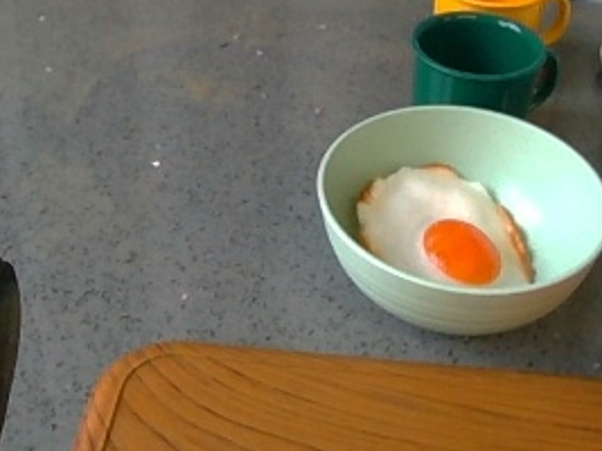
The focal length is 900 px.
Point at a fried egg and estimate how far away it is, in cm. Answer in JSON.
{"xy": [431, 222], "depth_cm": 41.9}
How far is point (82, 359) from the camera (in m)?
0.38
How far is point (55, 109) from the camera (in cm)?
54.6
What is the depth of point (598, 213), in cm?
38.5
